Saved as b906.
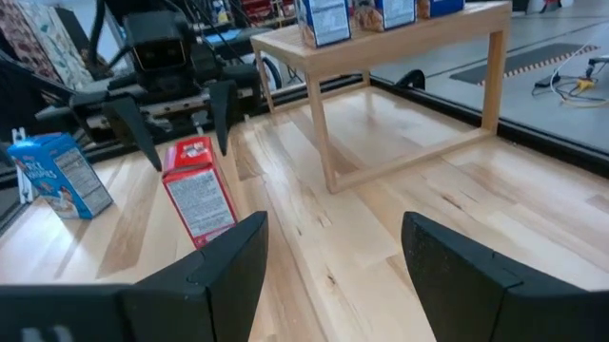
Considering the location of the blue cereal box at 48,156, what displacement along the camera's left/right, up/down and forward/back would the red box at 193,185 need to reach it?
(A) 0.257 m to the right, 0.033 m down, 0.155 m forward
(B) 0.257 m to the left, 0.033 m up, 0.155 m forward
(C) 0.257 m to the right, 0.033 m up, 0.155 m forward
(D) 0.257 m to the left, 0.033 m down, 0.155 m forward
B
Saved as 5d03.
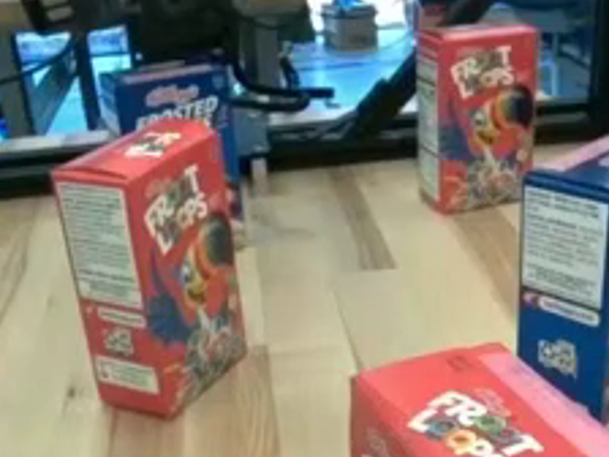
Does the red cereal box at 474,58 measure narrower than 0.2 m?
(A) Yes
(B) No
A
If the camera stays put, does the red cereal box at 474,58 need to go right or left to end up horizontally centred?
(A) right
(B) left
B
